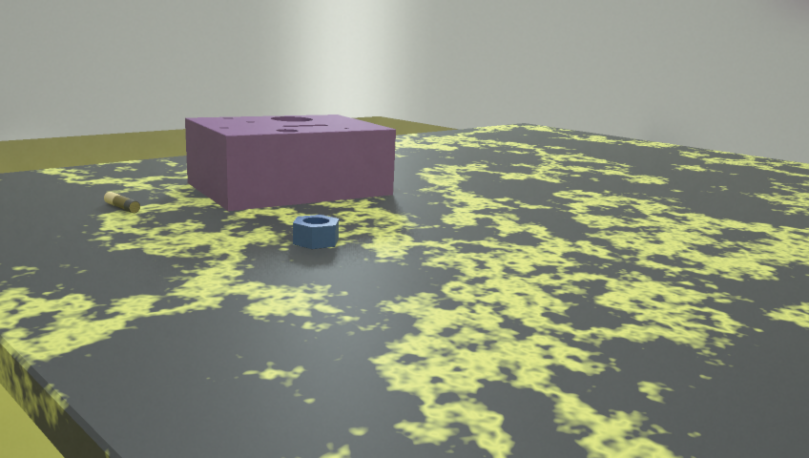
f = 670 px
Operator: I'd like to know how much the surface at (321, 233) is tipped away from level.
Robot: around 90 deg
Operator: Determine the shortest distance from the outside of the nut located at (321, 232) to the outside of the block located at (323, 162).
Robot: around 9.7 cm
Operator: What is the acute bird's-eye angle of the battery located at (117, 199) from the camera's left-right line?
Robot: around 41 deg
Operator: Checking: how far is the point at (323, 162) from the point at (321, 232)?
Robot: around 14.8 cm
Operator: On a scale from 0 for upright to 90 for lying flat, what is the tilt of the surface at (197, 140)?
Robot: around 0 deg
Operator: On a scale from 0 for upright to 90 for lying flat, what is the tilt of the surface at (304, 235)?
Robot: around 0 deg
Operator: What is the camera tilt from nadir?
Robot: around 74 deg
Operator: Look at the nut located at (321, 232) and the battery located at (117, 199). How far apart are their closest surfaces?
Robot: around 15.0 cm
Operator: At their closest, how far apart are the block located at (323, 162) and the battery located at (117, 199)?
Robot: around 6.7 cm
